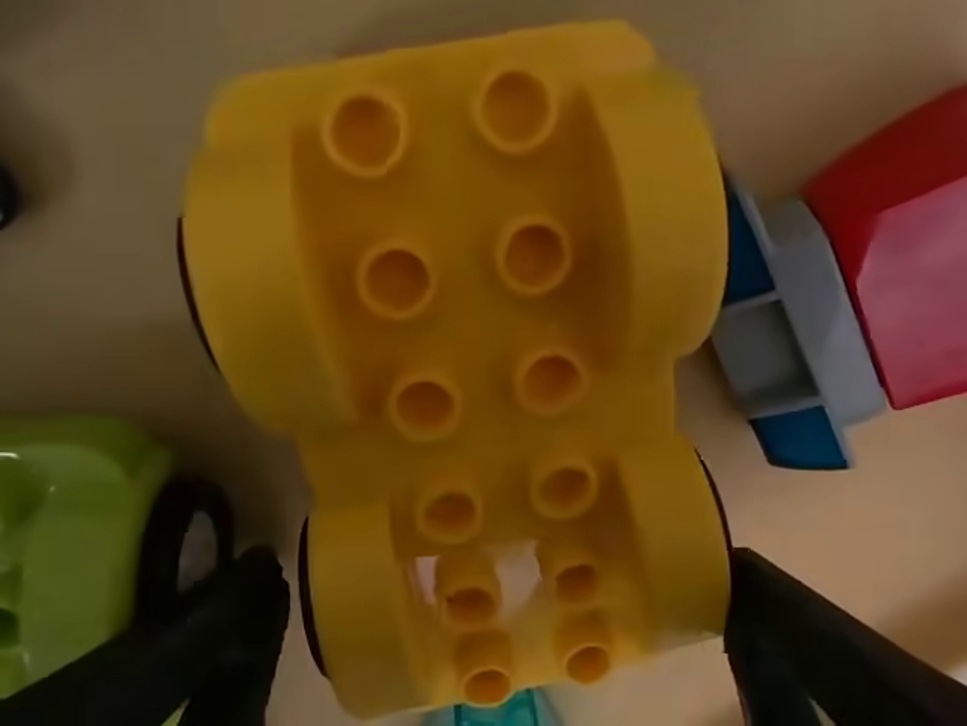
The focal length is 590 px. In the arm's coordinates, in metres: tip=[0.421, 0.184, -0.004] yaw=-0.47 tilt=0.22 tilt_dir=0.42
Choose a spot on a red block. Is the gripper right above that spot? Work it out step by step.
Red block: pixel (892, 203)
Where the gripper would land: (499, 582)
Error right in the image ≈ 0.050 m
Error up in the image ≈ 0.059 m
Image right, in the arm's axes = (cos(yaw), sin(yaw)) = (cos(-0.47), sin(-0.47)) = (0.892, -0.453)
Image up, in the arm's axes = (-sin(yaw), cos(yaw)) = (0.453, 0.892)
Move = error right × image right + error up × image up = 0.050 × (0.892, -0.453) + 0.059 × (0.453, 0.892) = (0.071, 0.030) m
New position = tip + move = (0.421, 0.184) + (0.071, 0.030) = (0.492, 0.214) m
Length of the move = √(0.071² + 0.030²) = 0.077 m
Lined up (within 0.02 m)? 0.077 ≥ 0.02, so no
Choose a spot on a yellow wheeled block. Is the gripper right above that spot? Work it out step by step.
Yellow wheeled block: pixel (455, 245)
Where the gripper would land: (499, 582)
Error right in the image ≈ -0.006 m
Error up in the image ≈ 0.054 m
Image right, in the arm's axes = (cos(yaw), sin(yaw)) = (cos(-0.47), sin(-0.47)) = (0.892, -0.453)
Image up, in the arm's axes = (-sin(yaw), cos(yaw)) = (0.453, 0.892)
Move = error right × image right + error up × image up = -0.006 × (0.892, -0.453) + 0.054 × (0.453, 0.892) = (0.019, 0.051) m
New position = tip + move = (0.421, 0.184) + (0.019, 0.051) = (0.440, 0.235) m
Length of the move = √(0.019² + 0.051²) = 0.054 m
Lined up (within 0.02 m)? 0.054 ≥ 0.02, so no
